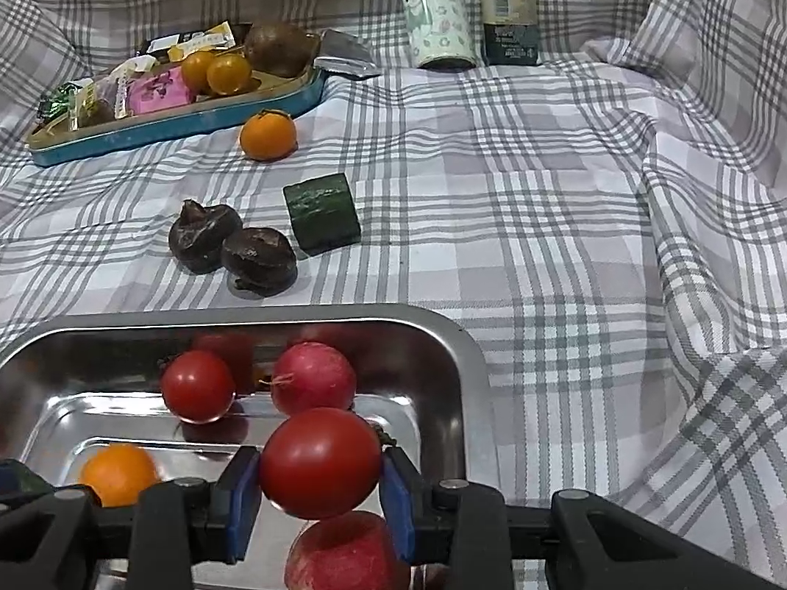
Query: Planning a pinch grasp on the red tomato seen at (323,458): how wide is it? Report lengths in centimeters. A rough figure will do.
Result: 3
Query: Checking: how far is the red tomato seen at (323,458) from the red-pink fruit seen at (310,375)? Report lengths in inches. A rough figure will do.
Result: 4
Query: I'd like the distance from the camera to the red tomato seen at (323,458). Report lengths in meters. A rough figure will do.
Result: 0.13
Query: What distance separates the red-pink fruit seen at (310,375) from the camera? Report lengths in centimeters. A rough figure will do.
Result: 23
